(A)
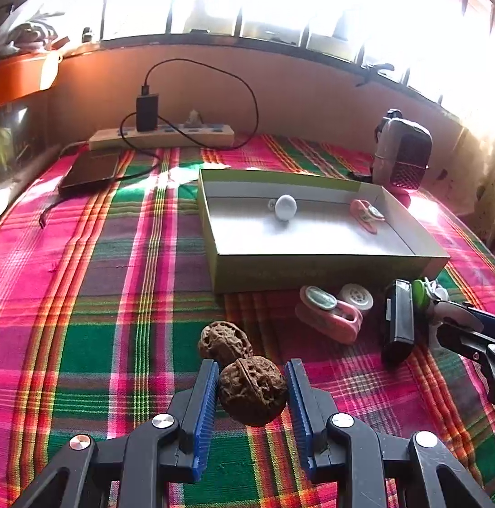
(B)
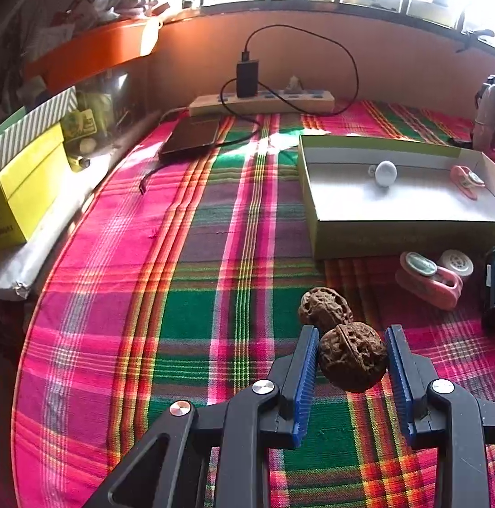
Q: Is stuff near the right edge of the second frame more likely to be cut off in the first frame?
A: no
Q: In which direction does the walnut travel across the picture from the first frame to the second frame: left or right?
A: right
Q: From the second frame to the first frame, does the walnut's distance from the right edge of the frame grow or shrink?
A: grow
